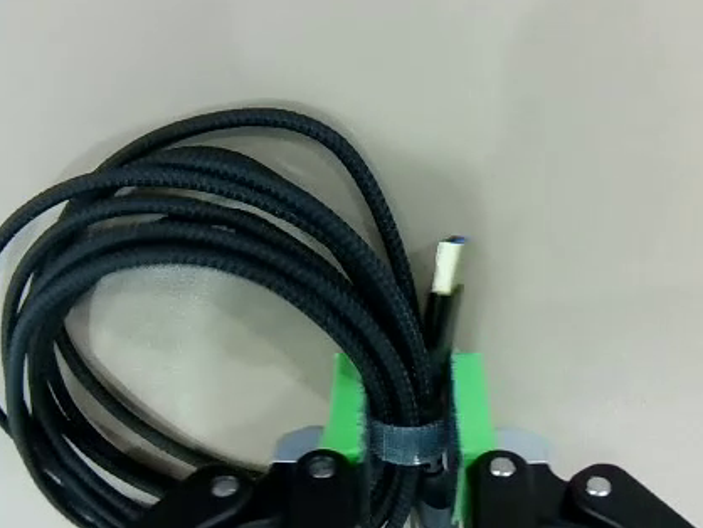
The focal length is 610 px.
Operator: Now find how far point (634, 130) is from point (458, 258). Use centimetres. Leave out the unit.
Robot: 5.6
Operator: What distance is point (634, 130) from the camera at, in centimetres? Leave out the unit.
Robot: 13.9
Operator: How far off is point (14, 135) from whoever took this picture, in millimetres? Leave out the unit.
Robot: 148
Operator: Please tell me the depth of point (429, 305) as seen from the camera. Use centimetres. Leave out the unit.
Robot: 15.0
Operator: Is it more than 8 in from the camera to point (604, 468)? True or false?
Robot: false
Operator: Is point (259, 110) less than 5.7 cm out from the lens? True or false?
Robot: false
